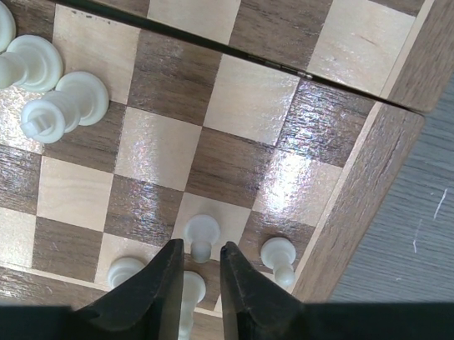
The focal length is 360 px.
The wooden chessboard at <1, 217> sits 6 in from the camera.
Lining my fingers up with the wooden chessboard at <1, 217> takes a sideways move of 4 in left.
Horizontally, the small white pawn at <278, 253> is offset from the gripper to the right.
